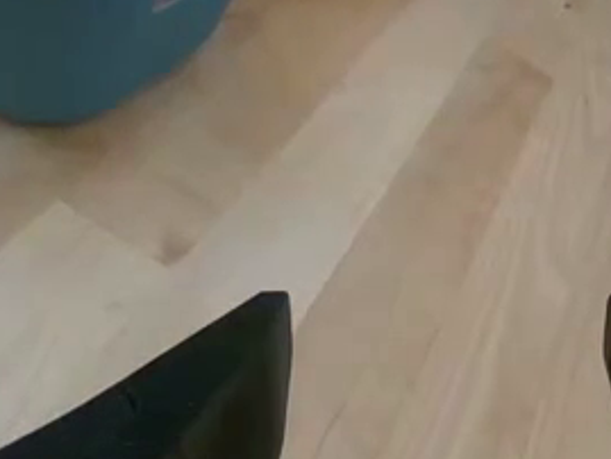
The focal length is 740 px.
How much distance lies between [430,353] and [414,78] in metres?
0.159

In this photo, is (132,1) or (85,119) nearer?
(132,1)

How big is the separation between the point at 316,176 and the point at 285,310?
21.4 cm

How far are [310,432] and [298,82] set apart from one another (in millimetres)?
167

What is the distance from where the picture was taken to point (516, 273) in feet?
1.041

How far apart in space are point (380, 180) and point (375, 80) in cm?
6.7

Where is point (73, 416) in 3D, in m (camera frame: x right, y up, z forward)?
(-0.021, -0.017, 0.072)

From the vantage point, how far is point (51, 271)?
25.2cm

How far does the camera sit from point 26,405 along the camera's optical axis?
8.87 inches

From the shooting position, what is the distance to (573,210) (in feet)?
1.164

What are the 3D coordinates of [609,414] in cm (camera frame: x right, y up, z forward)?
(12.3, -7.5, 28.7)

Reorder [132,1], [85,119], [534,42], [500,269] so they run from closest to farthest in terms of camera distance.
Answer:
[132,1], [85,119], [500,269], [534,42]

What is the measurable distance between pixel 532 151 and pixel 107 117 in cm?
20.9

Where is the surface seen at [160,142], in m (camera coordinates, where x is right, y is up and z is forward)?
(-0.056, 0.035, 0.299)

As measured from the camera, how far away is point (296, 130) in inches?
12.86

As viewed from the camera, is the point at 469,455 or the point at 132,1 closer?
the point at 132,1

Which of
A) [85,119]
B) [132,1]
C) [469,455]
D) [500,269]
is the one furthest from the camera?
[500,269]

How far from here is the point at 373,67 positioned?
371 millimetres

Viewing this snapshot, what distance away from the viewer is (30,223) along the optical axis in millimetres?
260

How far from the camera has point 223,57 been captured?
0.339 meters

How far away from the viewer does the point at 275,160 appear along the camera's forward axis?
312 millimetres

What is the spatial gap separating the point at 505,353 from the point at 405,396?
5.1cm

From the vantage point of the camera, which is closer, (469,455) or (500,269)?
(469,455)
